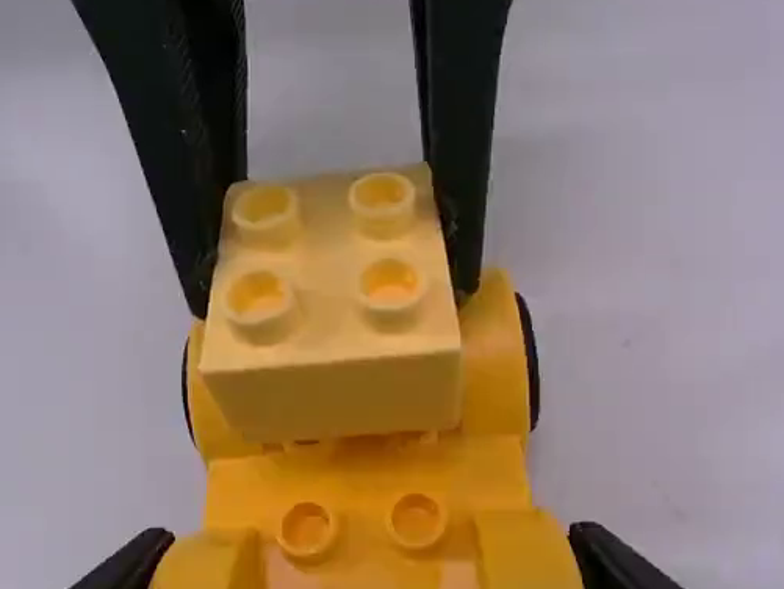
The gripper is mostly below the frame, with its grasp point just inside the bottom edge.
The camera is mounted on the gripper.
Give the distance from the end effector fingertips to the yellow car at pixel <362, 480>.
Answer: Distance is 0.013m.
